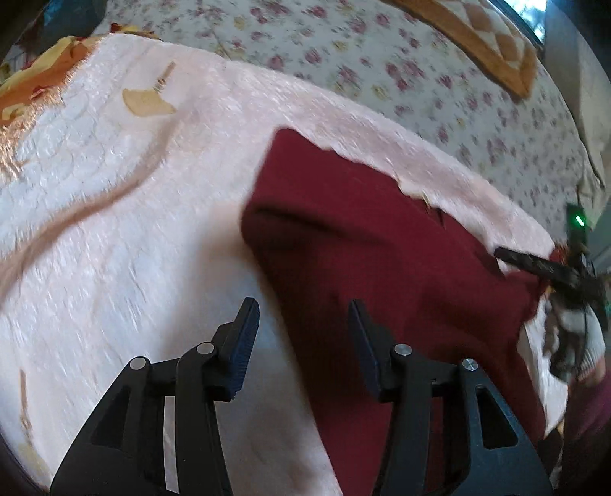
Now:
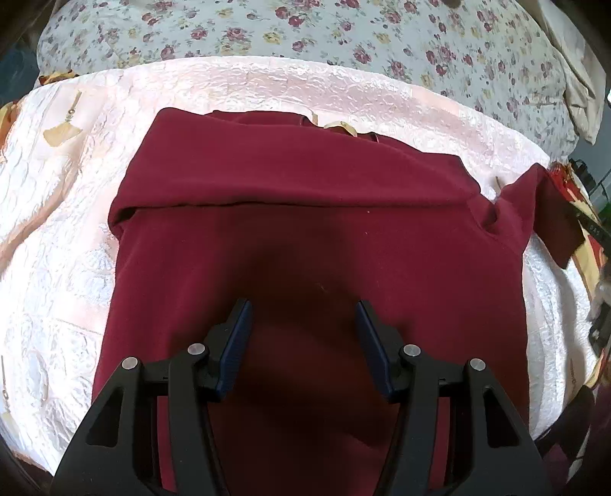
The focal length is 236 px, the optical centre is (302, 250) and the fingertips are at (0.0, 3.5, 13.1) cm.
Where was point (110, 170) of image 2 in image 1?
[206, 174]
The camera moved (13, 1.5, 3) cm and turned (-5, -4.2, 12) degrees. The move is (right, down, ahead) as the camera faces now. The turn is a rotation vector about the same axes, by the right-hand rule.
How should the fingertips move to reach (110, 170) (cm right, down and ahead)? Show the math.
Same point in image 1: (206, 174)
Lens distortion: too large to triangulate
Estimated depth ~ 18.3 cm
Right of the camera ~ -21.0 cm
Down from the camera ~ -8.8 cm
Offset = (right, down, depth) - fingertips = (-21.0, -8.8, 18.3) - (0.0, 3.5, 13.1) = (-21.0, -12.3, 5.2) cm
Between the fingers? no
